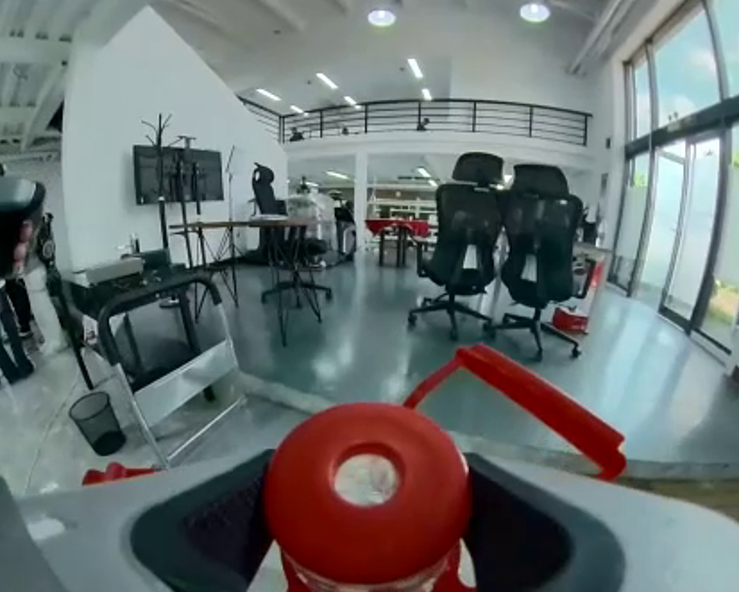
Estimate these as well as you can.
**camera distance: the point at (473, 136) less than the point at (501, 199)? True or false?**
False.

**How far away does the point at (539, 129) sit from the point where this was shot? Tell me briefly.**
About 4.68 metres.

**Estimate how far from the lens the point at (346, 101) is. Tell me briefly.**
I'd say 6.34 metres.

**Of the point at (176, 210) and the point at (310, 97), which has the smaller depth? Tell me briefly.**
Should be the point at (176, 210).

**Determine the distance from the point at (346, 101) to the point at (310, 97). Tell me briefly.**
~0.99 metres

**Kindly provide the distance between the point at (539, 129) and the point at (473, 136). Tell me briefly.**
1.44 metres

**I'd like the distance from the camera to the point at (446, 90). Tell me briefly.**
5.78 metres, roughly.

